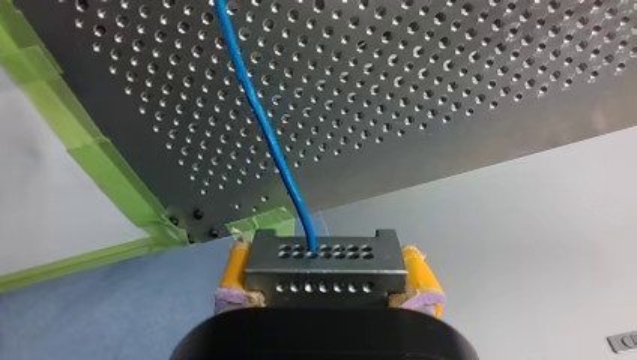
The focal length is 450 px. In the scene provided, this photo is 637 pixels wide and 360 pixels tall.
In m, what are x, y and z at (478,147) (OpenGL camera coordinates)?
(0.146, 0.042, -0.418)

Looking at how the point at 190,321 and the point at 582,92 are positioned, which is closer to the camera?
the point at 582,92

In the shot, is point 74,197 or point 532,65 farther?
point 74,197

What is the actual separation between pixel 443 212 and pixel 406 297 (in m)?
0.423

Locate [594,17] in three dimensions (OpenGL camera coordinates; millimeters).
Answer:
(204, 131, -337)

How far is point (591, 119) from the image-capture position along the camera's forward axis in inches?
15.69

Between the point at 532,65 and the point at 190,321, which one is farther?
the point at 190,321

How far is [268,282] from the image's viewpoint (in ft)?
0.370

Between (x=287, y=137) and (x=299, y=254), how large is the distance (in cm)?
29.9

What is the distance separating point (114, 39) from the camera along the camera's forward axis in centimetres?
34.6

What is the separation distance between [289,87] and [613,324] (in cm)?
65.3

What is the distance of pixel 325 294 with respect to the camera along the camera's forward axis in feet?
0.371

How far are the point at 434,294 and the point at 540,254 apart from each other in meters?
0.516

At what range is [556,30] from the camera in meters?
0.346

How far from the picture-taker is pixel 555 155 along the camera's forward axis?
1.530 feet

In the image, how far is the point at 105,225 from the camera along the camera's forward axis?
0.489 metres

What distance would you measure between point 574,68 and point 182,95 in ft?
1.053

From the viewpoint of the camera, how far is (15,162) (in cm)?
42.9

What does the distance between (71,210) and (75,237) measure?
0.150ft

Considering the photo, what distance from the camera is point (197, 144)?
0.412 m

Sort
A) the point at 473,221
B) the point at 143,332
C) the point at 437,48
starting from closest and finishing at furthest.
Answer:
the point at 437,48 → the point at 473,221 → the point at 143,332

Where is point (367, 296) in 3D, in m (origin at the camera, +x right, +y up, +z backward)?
(0.012, -0.026, -0.115)

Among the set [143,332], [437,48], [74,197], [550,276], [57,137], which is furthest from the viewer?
[143,332]
